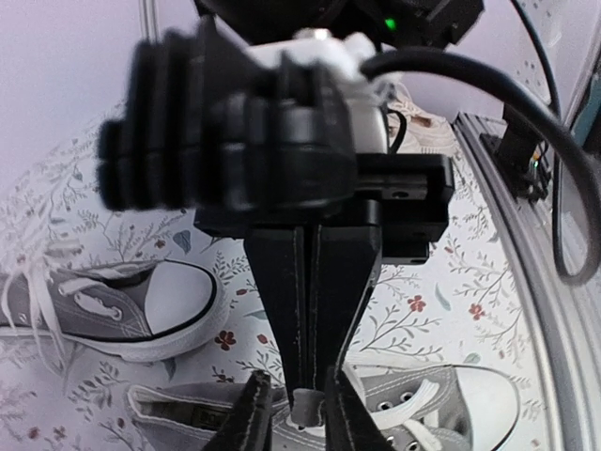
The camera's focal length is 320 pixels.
the point at (556, 349) depth from viewpoint	9 inches
nearer of the point at (159, 366) and the point at (81, 204)	The point at (159, 366)
sensor-to-point at (481, 289) distance	11 inches
extra camera distance the point at (49, 337) compared to the point at (358, 199)	3 inches
3D distance between the point at (49, 337) and the point at (139, 163)	9 inches
